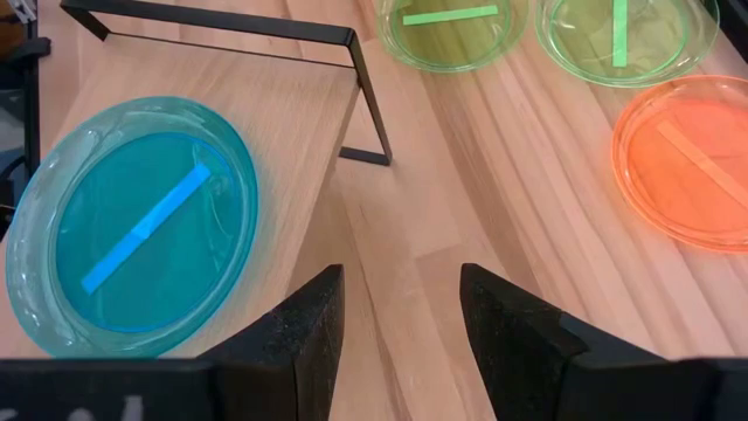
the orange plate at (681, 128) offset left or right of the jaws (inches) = right by 10.6
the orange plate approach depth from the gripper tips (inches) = 9.7
